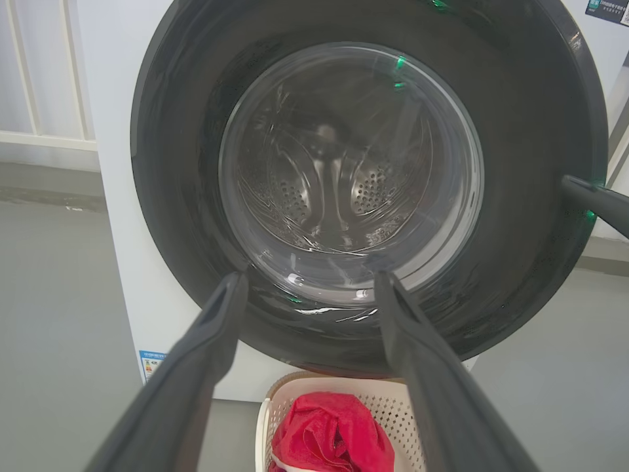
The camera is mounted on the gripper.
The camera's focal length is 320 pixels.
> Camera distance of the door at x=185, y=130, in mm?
Somewhere near 348 millimeters.
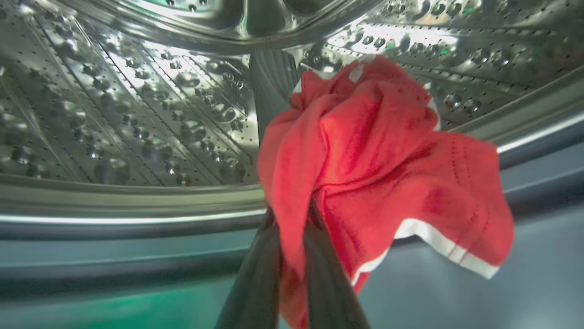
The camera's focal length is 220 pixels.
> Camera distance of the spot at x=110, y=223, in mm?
Somewhere near 120 millimeters.
